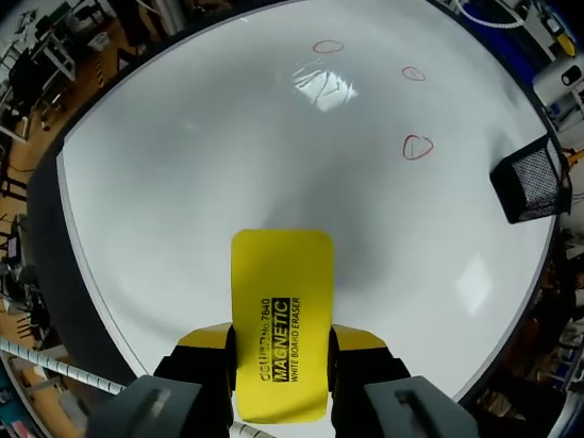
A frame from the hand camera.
Input: In this picture, how far from the camera is the spot at (389,288)? (in millimetres) No need to be exact. Leave out the unit.
Output: 164
Input: In this picture, how far from the camera is the spot at (367,323)? (in millimetres) No need to be exact. Leave out the unit.
Output: 159
Input: In this picture, how far from the camera is the spot at (316,387)? (in millimetres) No need to be exact. Leave out the unit.
Output: 82
Input: In this picture, how far from the camera is the spot at (384,228)? (in millimetres) No need to be exact. Leave out the unit.
Output: 173
Input: In this picture, how far from the camera is the spot at (113,274)? (in millimetres) No need to be exact. Leave out the unit.
Output: 157
Input: In this picture, how far from the camera is the spot at (453,153)? (in millimetres) No need to be exact. Leave out the unit.
Output: 191
Input: How far does the camera sit from the spot at (297,276)? (in millimetres) No need to be exact. Leave out the unit.
Output: 93
Input: how far away is the spot at (297,276) from the spot at (367,323)
(in millimetres) No need to be exact. Leave out the unit.
Output: 106
